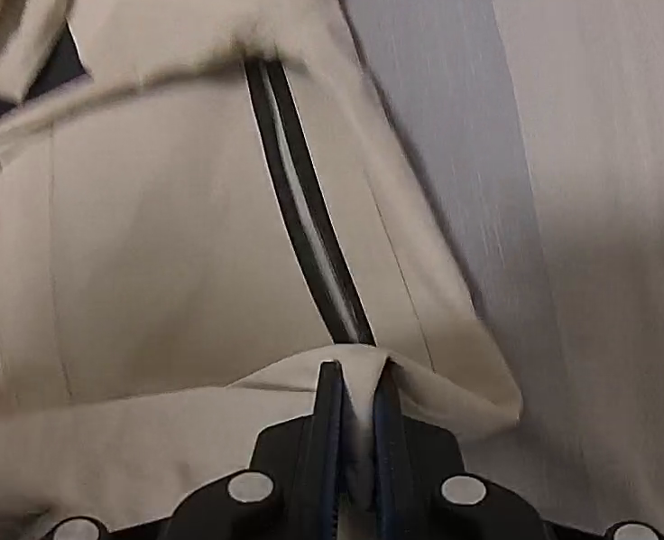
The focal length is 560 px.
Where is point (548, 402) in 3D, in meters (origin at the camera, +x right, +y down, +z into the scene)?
(0.092, 0.058, 0.222)

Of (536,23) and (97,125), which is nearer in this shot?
(536,23)

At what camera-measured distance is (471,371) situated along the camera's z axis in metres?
0.228

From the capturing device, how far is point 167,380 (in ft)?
0.953

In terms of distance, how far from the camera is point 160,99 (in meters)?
0.306

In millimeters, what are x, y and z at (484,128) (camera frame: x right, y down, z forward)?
(68, -64, 240)

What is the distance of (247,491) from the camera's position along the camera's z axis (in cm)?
7.6

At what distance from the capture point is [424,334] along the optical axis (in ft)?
0.789

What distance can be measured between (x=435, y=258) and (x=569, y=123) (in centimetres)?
8.6

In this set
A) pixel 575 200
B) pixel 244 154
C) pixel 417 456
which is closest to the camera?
pixel 417 456

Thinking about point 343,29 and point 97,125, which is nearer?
point 343,29

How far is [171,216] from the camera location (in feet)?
0.973

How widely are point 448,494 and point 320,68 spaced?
22.3 centimetres

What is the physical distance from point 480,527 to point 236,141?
0.824 ft

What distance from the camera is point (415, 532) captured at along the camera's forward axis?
0.071 m

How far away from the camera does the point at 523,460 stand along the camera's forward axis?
22.4 cm

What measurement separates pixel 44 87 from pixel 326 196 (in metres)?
0.216

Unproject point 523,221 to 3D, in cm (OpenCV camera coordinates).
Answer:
(8.3, -2.1, 23.2)

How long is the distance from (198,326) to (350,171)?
0.113 meters

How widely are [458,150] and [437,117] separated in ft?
0.060

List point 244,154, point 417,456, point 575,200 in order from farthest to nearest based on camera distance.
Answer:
1. point 244,154
2. point 575,200
3. point 417,456

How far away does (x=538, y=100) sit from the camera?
0.231 m

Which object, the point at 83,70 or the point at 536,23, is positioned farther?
the point at 83,70
